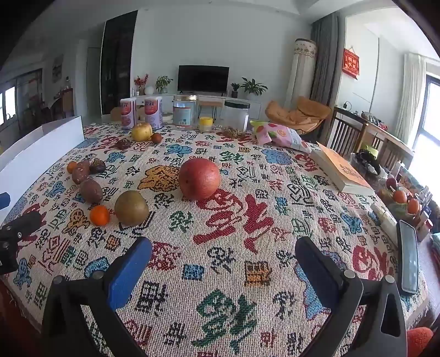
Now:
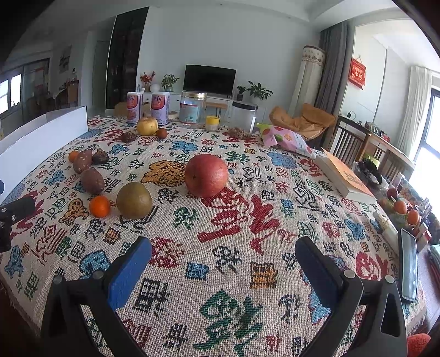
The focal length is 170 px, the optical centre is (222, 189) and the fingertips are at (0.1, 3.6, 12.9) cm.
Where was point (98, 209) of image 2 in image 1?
[98, 218]
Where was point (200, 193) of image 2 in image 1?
[193, 196]
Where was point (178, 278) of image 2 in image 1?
[175, 279]
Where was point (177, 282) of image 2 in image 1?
[175, 283]
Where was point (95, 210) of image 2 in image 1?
[95, 219]
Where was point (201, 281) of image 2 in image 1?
[198, 281]
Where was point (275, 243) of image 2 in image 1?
[269, 242]
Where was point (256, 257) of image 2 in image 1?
[250, 256]
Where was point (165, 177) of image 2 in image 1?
[161, 182]
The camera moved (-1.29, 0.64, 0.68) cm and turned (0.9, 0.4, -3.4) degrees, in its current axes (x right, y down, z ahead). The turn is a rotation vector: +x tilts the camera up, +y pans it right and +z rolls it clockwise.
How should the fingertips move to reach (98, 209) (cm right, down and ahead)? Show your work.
Match in image 1: (98, 218)
Lens distortion: too large to triangulate
Estimated depth ~ 18.1 cm
Right of the camera ~ -16.7 cm
Down from the camera ~ 2.8 cm
Offset = (right, down, depth) - fingertips = (-16.7, 2.8, 18.1) - (0.1, 3.6, 12.9) = (-16.8, -0.8, 5.2) cm
If I closed now, would that point be between the fingertips? no
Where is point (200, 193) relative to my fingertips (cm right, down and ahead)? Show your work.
Match in image 1: (193, 196)
Lens distortion: small
Corrected for the turn = (193, 196) rotated by (-0.9, -0.4, 3.4) degrees = (191, 197)
Shift in x = 191 - 200 = -9 px, too small to triangulate
Estimated depth ~ 24.0 cm
Right of the camera = (x - centre x) * depth / focal length = (200 - 222) * 24.0 / 170 = -3.1 cm
Down from the camera = (y - centre y) * depth / focal length = (193 - 189) * 24.0 / 170 = 0.6 cm
Offset = (right, down, depth) - fingertips = (-3.1, 0.6, 24.0) - (0.1, 3.6, 12.9) = (-3.2, -3.0, 11.1) cm
If I closed now, would that point be between the fingertips? no
